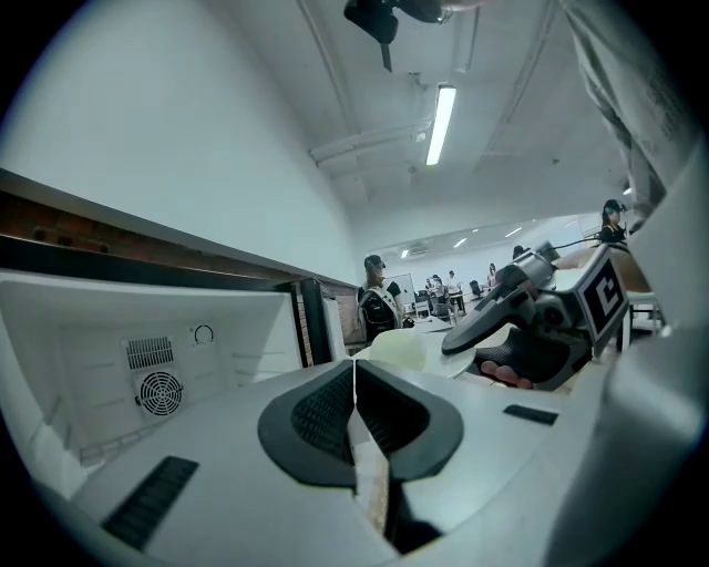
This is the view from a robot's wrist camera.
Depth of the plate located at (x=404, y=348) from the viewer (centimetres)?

19.0 cm

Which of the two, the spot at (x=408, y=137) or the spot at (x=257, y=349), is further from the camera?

the spot at (x=408, y=137)

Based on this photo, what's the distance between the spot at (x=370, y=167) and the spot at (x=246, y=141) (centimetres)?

209.6 cm

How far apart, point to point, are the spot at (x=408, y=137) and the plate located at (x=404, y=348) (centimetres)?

213.1 cm

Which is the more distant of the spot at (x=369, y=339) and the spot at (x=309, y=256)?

the spot at (x=369, y=339)

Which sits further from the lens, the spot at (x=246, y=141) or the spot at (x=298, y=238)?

the spot at (x=298, y=238)

